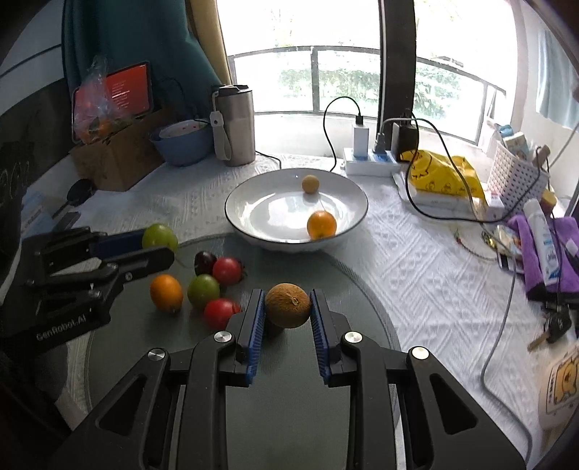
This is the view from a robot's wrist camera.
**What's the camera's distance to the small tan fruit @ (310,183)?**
Around 30.9cm

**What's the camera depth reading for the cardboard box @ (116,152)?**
Around 33.5cm

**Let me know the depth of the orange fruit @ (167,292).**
Around 17.5cm

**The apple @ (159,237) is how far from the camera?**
Around 14.1cm

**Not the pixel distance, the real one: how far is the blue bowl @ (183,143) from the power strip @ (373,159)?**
Around 37.1cm

